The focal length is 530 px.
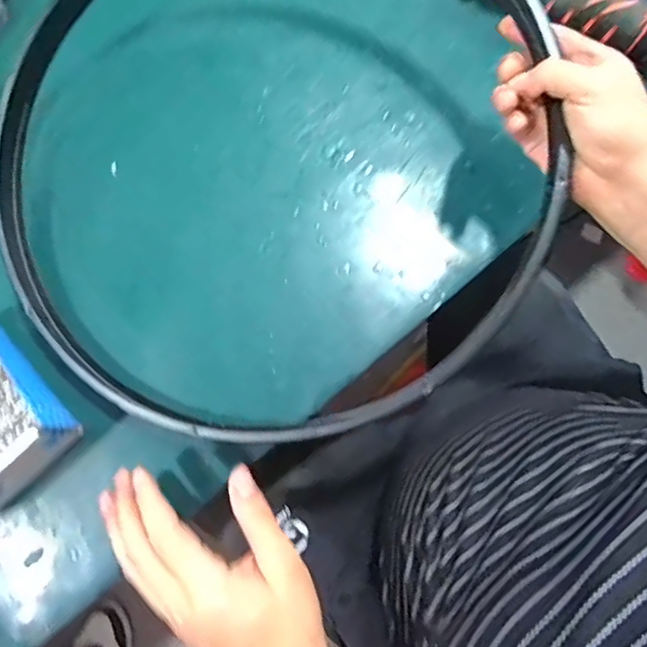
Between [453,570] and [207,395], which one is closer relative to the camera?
[453,570]

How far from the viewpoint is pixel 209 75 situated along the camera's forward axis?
0.491 m

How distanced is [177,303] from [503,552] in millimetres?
297

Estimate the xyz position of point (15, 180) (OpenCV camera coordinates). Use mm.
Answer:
(-267, -124, 432)

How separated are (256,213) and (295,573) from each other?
0.291 metres

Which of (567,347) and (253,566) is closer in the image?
(253,566)

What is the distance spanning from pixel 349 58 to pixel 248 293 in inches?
9.77

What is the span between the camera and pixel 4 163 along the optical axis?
0.422 metres

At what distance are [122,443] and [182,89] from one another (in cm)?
33.1

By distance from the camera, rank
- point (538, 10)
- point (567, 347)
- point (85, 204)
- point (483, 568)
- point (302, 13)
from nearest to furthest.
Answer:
point (483, 568) < point (538, 10) < point (85, 204) < point (302, 13) < point (567, 347)

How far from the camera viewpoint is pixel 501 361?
58.2cm

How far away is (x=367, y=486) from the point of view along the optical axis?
541 millimetres

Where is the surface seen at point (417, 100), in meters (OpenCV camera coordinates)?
(0.087, -0.208, 0.489)

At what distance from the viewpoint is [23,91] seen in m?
0.422

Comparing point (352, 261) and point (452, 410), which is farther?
point (452, 410)

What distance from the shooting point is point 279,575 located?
0.338 meters

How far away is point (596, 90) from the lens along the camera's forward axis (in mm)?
344

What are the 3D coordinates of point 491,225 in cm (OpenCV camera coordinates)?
(14.3, -8.5, 46.5)

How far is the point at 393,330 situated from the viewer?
1.500 ft

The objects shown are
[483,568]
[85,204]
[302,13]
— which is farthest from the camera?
[302,13]

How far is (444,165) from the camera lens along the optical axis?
480mm

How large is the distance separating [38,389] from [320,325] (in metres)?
0.228

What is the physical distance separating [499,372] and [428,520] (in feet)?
0.691
